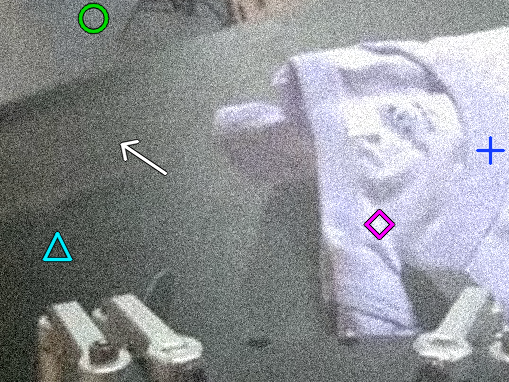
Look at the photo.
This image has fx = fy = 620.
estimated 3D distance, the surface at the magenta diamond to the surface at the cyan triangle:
171 mm
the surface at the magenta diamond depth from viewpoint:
233 mm
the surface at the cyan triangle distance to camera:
320 mm
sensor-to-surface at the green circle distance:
3730 mm
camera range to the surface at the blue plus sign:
233 mm
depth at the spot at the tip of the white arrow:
393 mm
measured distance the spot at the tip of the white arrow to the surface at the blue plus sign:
236 mm
